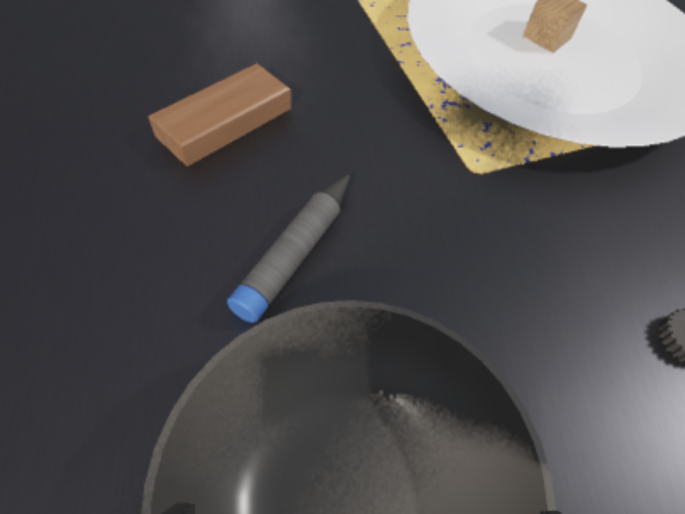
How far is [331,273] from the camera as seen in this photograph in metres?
0.268

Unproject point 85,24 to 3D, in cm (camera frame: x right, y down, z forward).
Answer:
(-18.6, -16.9, 37.4)

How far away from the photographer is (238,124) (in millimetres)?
310

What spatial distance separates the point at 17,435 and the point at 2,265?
9.1 centimetres

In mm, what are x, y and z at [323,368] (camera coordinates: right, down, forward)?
(-8, 50, 223)

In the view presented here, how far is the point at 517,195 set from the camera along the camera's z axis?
0.306 metres

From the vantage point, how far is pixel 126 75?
0.346m

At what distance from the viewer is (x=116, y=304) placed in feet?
0.827

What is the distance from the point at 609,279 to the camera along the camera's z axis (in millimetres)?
275

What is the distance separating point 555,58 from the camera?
1.245ft

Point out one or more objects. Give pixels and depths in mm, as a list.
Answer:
- gear (684, 343): 245 mm
- bowl (353, 452): 214 mm
- marker (287, 253): 253 mm
- plate (592, 77): 370 mm
- block (221, 114): 304 mm

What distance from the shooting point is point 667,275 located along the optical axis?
0.913 ft
